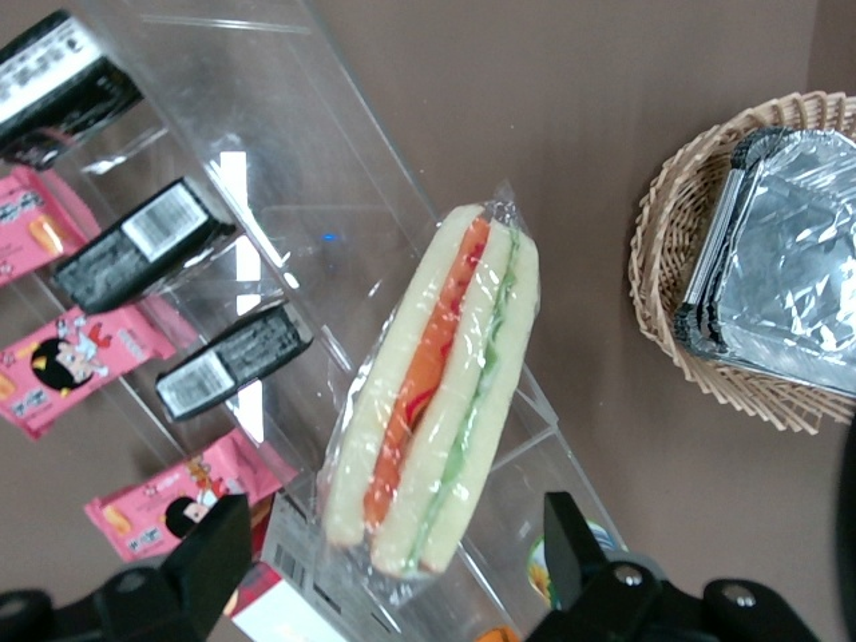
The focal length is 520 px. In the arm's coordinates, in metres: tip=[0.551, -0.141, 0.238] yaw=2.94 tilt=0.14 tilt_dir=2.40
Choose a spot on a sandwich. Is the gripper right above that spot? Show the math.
Sandwich: pixel (434, 388)
Spot straight below the gripper: (401, 497)
Gap right in the image: about 0.013 m
Gap up in the image: about 0.024 m
Image right, in the arm's axes = (cos(yaw), sin(yaw)) = (cos(2.94), sin(2.94)) = (-0.980, 0.200)
Image up, in the arm's axes = (-sin(yaw), cos(yaw)) = (-0.200, -0.980)
Move = gap right * image right + gap up * image up = 0.013 * (-0.980, 0.200) + 0.024 * (-0.200, -0.980) = (-0.018, -0.021) m
Target = tip + move = (0.551, -0.141) + (-0.018, -0.021) = (0.533, -0.162) m
Distance to move = sqrt((-0.018)^2 + (-0.021)^2) = 0.028 m
Lined up (within 0.02 m)? 0.028 >= 0.02, so no
